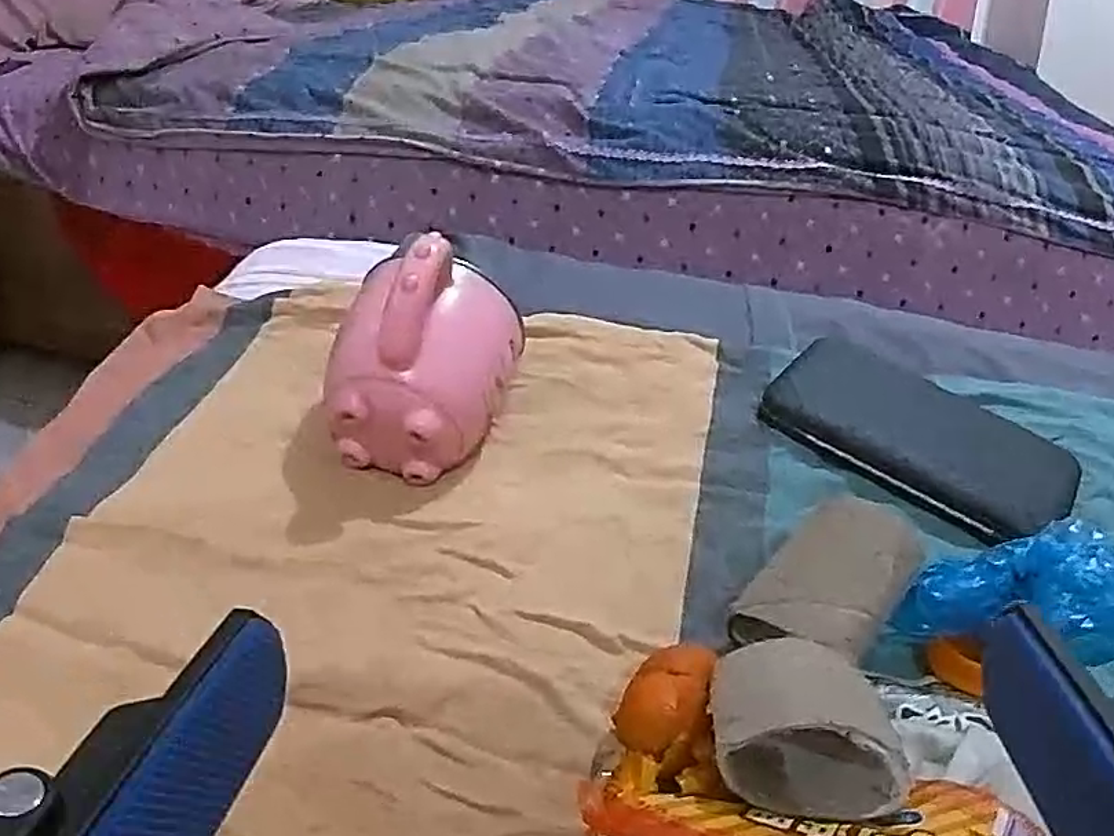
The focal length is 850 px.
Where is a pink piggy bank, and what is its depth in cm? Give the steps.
Location: (424, 351)
Endpoints: (372, 466), (466, 267)
Span in pixels = sqrt((466 - 372)^2 + (466 - 267)^2) = 220 px
True span ≈ 8.8 cm
Depth = focal length * true span / span in pixels = 850 * 8.8 / 220 = 34.0 cm
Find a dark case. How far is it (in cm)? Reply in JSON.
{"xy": [853, 406], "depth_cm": 38.8}
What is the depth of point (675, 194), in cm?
90.3
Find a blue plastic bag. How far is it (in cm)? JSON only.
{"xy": [1076, 575], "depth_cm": 25.0}
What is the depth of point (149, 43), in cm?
104.6
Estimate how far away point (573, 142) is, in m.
0.927
